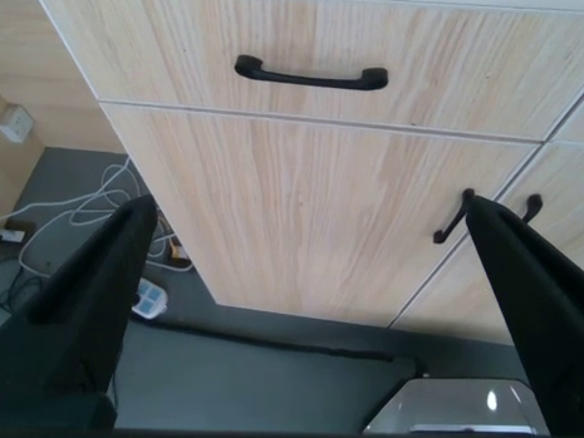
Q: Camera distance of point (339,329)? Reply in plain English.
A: Maybe 101.9 cm.
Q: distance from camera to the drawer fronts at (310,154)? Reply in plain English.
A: 43.2 cm or so.
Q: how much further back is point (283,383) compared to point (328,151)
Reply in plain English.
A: 53.9 cm more distance.
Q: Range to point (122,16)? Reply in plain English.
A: Around 30.8 cm.
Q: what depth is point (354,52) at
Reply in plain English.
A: I'd say 31.4 cm.
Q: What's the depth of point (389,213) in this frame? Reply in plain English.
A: Depth: 51.9 cm.
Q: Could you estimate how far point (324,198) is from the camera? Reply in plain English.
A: The camera is 50.5 cm from point (324,198).
